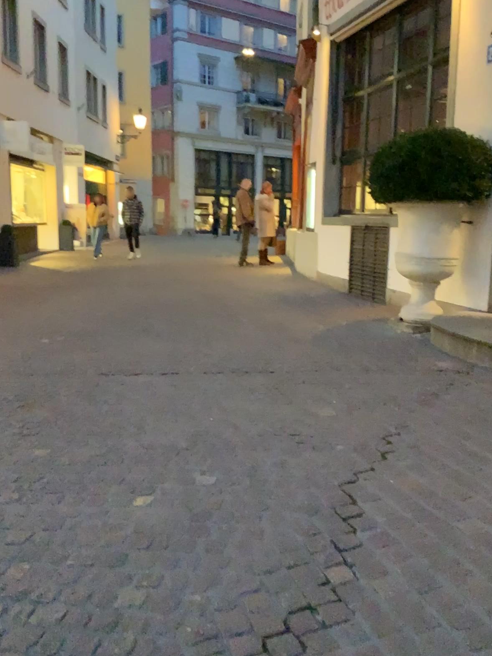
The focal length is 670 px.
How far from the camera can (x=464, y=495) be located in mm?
2753

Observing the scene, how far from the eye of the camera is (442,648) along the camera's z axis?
6.09 ft

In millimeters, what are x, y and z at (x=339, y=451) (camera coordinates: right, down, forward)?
(464, 614, 3296)

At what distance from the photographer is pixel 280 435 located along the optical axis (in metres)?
3.56

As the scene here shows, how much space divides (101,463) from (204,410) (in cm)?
85

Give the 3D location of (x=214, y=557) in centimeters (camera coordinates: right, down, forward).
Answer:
(-11, 83, 242)

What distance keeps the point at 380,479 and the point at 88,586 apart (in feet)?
4.34

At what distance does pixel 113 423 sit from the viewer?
12.8 feet

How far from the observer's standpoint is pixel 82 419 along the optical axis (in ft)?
13.1

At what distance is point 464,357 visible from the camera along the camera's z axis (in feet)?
15.6

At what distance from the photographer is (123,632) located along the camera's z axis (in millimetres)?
2051

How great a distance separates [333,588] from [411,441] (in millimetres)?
1322

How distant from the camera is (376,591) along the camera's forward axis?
214 centimetres

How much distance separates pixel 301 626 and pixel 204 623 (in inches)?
11.8

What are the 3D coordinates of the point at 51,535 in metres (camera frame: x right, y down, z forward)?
(-0.77, 0.83, 2.67)

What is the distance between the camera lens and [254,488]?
2.95 m
